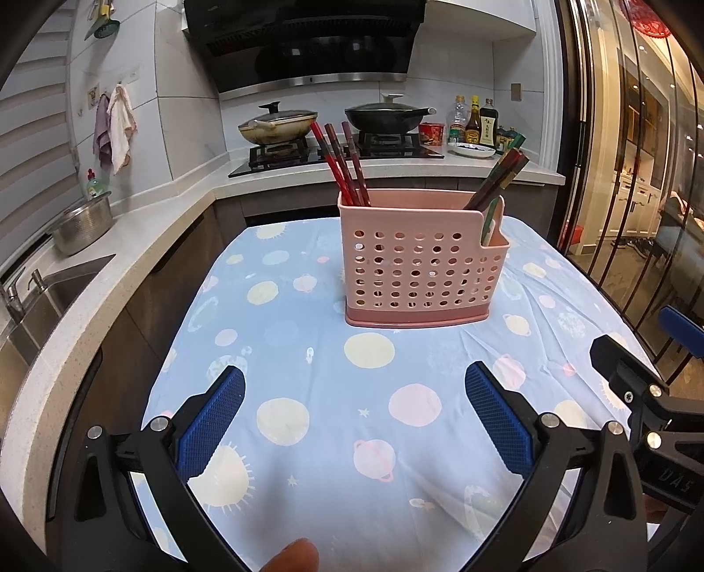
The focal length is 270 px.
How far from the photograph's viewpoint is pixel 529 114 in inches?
34.05

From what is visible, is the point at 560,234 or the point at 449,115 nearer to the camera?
the point at 560,234

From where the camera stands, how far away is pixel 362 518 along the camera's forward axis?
149 mm

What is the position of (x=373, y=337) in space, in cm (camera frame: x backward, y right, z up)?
(-30.3, 2.4, -5.8)

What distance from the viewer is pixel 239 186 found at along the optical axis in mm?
737

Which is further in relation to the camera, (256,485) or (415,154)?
(415,154)

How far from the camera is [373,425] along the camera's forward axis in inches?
8.55

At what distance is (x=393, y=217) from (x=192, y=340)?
284 mm

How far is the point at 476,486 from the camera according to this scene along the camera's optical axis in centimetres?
15.9

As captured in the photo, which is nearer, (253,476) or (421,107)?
(253,476)

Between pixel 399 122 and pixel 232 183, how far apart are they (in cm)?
62.7

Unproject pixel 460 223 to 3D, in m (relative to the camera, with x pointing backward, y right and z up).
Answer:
(-0.234, 0.100, 0.058)

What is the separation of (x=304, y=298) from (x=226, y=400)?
0.272 m

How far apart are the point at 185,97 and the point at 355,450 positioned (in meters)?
1.156

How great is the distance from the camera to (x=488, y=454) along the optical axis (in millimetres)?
181

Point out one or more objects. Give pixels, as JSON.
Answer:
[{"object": "sink", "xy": [49, 299]}, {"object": "steel bowl", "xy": [84, 225]}]

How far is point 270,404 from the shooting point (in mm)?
236

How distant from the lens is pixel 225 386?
0.092m
